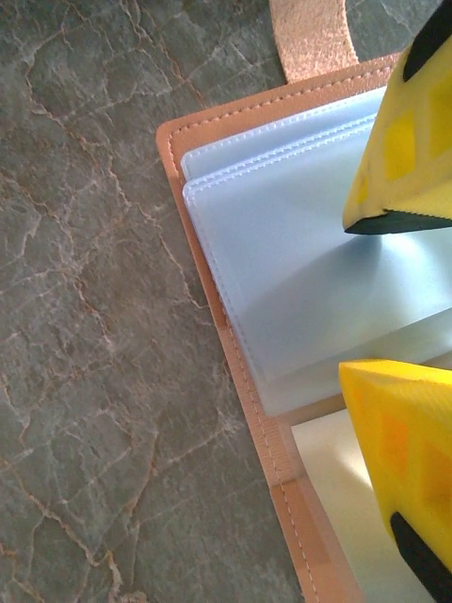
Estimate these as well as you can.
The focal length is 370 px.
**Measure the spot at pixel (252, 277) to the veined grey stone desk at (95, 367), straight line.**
about 2 inches

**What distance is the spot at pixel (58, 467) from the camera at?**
about 4 inches

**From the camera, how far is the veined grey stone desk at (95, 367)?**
about 4 inches

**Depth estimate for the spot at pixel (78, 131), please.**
about 4 inches

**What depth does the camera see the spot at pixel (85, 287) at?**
about 4 inches

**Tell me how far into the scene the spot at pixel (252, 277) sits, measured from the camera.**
about 4 inches

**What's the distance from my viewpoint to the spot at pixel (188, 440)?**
about 4 inches

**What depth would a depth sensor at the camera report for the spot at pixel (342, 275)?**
about 4 inches

